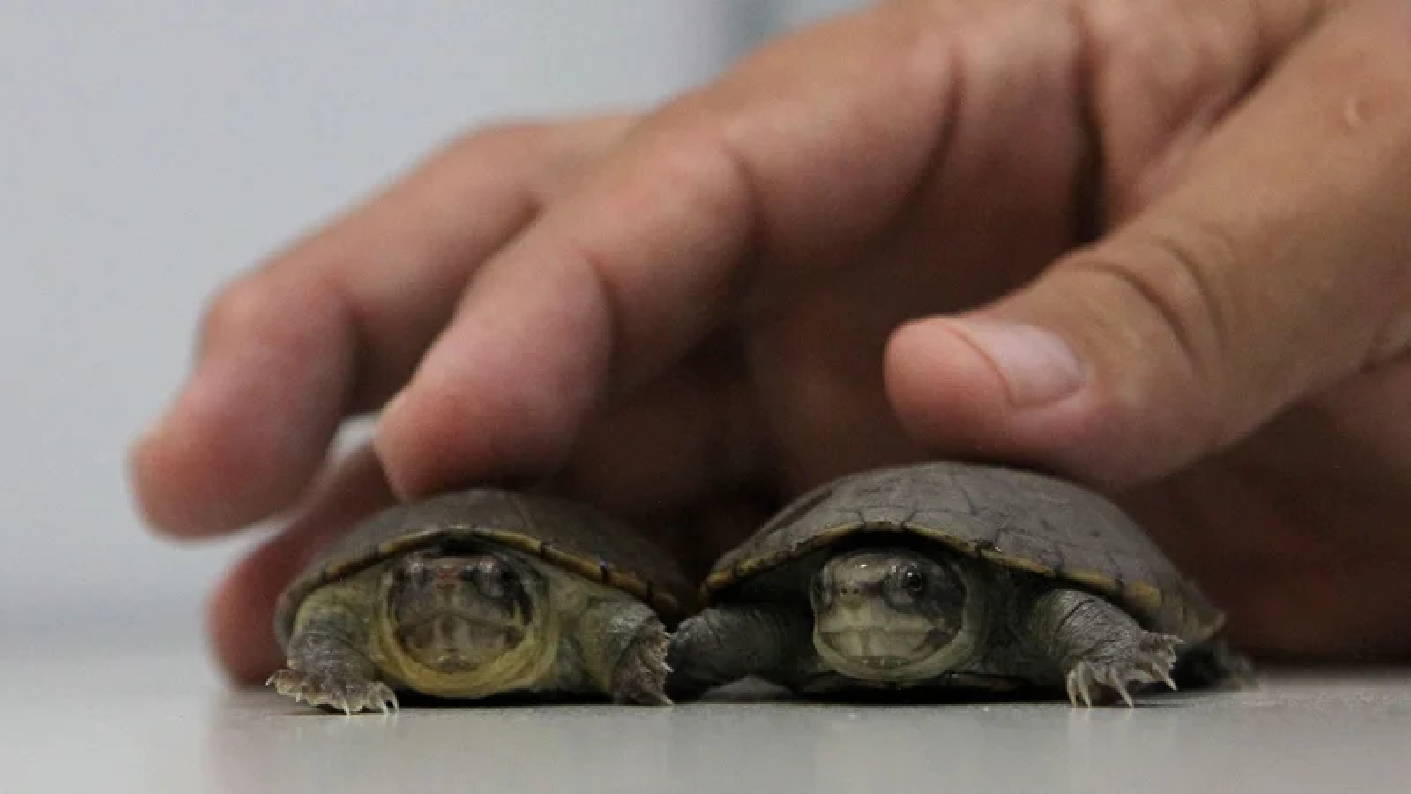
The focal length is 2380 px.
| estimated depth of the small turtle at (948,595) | 305mm |
